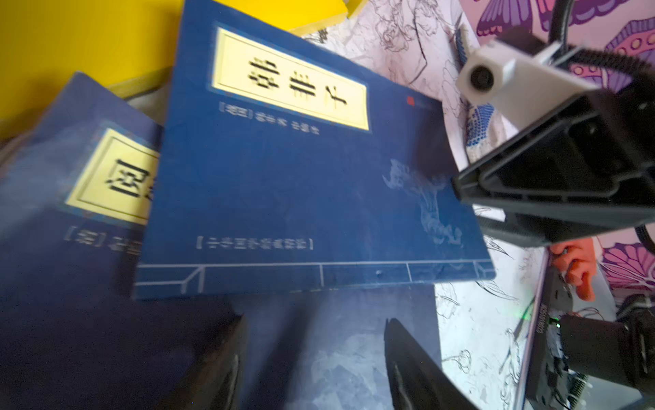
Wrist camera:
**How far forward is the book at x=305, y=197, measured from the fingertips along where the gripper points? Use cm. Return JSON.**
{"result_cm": 4.1}

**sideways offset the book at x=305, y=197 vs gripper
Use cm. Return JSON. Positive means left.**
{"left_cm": 0.3}

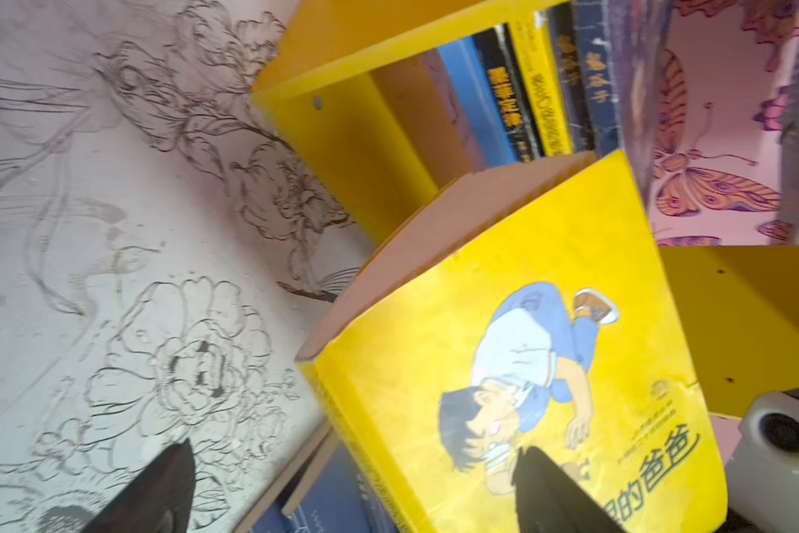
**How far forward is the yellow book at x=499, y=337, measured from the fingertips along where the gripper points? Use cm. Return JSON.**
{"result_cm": 4.7}

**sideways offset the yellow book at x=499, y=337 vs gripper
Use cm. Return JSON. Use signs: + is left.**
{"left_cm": -5.2}

